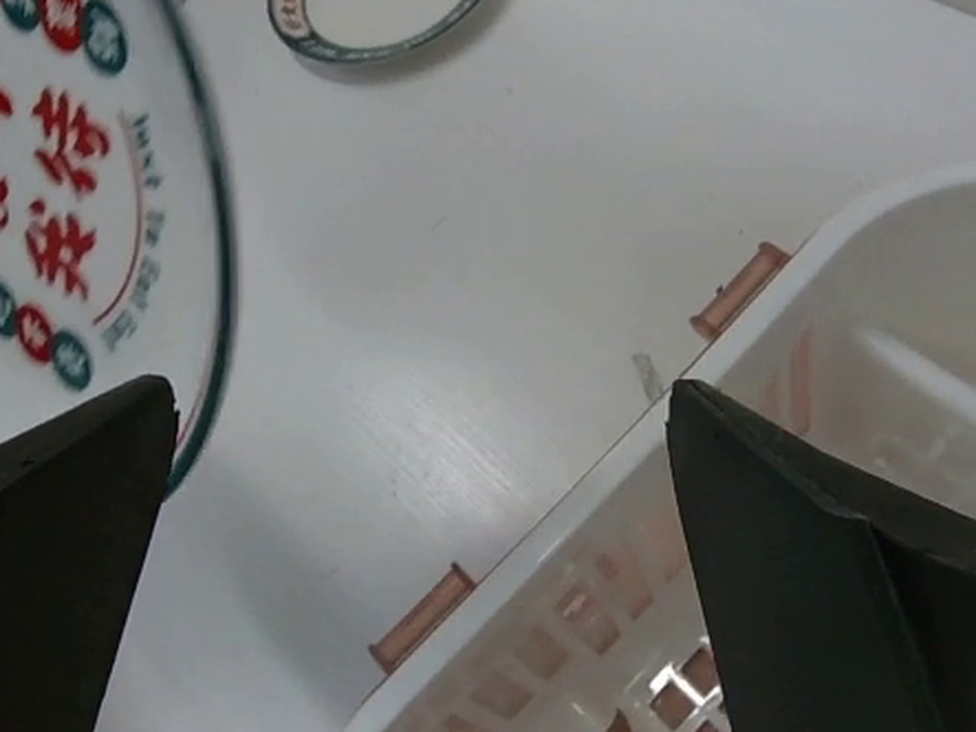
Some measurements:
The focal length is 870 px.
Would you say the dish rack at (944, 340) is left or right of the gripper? To center on the dish rack, the arm must translate right.
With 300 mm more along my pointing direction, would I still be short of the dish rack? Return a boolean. False
